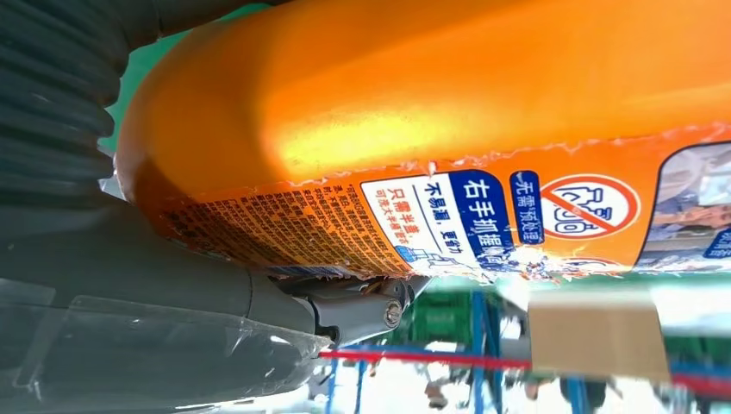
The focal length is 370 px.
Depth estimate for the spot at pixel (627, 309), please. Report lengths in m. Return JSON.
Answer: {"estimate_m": 0.614}
